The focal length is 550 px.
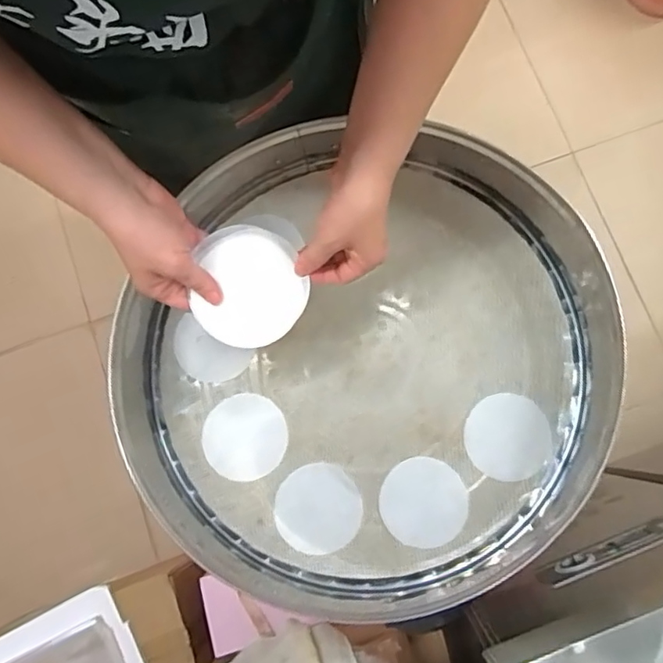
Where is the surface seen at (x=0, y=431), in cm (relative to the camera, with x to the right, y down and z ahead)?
(-76.6, 23.2, 132.6)

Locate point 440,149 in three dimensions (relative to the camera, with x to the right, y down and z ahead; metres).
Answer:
(0.135, -0.224, 0.668)

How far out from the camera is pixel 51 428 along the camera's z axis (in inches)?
52.37

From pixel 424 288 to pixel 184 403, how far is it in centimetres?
31.6

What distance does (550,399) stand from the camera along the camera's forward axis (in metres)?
0.623

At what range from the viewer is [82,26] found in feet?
0.944

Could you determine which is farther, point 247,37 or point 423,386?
point 423,386

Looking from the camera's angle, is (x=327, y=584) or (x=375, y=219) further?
(x=327, y=584)

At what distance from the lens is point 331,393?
0.644 m

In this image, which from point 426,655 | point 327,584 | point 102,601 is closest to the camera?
point 327,584

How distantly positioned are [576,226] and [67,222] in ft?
3.891

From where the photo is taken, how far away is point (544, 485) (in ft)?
1.993

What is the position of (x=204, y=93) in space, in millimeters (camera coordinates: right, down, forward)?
(-100, -189, 438)

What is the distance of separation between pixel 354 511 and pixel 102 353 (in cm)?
89.1

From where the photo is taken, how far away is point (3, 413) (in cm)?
134.4

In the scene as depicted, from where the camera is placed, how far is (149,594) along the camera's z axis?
3.111ft

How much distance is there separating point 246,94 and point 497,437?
44.0cm

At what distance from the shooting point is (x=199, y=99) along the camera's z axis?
43.9 centimetres

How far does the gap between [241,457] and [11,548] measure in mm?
866

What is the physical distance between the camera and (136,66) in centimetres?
41.8

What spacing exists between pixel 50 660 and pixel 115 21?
1.183m

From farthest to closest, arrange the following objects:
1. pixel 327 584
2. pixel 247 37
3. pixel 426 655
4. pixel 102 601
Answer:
pixel 102 601 → pixel 426 655 → pixel 327 584 → pixel 247 37

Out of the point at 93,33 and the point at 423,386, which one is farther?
the point at 423,386
